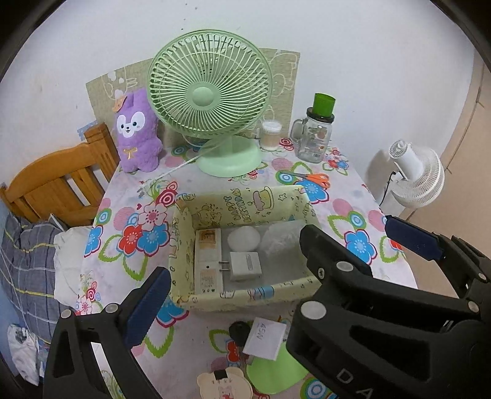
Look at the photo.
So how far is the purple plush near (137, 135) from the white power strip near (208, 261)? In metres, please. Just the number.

0.353

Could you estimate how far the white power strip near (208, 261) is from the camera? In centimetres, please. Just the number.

27.9

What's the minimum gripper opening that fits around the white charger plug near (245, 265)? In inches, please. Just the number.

1.8

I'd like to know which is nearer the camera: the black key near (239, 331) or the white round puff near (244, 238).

black key

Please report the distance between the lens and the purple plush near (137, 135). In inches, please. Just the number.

14.8

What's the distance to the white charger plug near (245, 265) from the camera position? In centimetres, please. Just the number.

27.0

